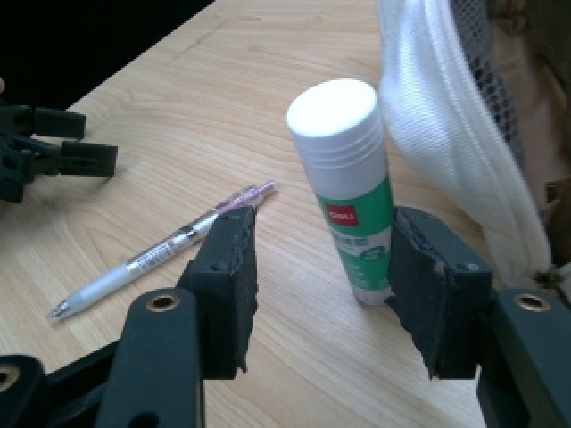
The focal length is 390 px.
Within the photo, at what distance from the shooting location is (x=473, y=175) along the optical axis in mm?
101

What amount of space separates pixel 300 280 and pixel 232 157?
0.388 feet

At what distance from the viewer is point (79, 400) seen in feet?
0.196

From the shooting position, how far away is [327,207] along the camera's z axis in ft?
0.408

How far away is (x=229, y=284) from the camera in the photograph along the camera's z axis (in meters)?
0.071

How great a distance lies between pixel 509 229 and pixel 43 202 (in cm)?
33.2

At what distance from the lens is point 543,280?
0.129 metres

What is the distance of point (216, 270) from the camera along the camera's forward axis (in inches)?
2.90

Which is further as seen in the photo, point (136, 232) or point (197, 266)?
point (136, 232)

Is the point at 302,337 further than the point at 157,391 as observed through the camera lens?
Yes

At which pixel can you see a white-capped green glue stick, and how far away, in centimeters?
(347,188), 11.3 centimeters

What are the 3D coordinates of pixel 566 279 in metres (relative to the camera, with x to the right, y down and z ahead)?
(0.095, 0.022, 0.128)

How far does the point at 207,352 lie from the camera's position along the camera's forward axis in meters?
0.075

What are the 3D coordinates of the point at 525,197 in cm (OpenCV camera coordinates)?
(6.3, -0.4, 10.1)

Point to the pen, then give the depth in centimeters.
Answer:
(163,248), 22.2 centimeters

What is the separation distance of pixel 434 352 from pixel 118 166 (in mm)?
295

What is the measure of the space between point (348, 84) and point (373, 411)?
115mm

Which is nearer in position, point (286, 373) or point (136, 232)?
point (286, 373)

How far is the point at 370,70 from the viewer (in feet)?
0.941
